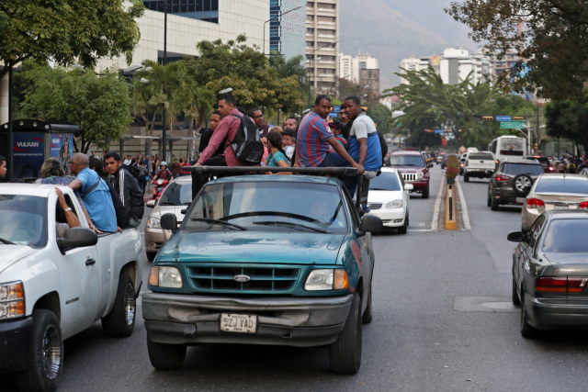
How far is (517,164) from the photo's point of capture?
2766 cm

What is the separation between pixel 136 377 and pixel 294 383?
1.27 metres

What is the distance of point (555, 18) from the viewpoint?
32.4 m

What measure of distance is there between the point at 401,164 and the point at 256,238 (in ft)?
91.8

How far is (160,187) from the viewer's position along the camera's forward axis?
21.2m

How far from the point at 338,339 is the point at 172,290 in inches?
52.7

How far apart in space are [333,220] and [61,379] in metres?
2.59

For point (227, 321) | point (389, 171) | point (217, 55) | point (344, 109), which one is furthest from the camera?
point (217, 55)

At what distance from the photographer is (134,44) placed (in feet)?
74.6

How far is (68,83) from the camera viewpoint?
3544 centimetres

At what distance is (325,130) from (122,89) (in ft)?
95.1

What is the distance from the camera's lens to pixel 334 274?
235 inches

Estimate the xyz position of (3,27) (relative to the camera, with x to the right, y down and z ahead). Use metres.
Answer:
(-6.77, -3.94, 18.55)

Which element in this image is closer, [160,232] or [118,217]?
[118,217]

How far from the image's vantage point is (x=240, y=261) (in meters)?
5.87

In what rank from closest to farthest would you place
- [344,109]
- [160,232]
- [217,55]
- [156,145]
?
[344,109] → [160,232] → [217,55] → [156,145]

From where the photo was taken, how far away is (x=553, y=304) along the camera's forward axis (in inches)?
282

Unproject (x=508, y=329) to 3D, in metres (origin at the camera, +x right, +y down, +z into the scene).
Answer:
(2.27, 1.41, 8.44)

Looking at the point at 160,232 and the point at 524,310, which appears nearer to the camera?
the point at 524,310

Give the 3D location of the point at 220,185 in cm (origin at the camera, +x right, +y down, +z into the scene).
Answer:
(-67, -9, 727)

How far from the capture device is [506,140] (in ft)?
213

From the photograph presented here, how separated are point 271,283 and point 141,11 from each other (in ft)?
63.5

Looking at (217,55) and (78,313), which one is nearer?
(78,313)
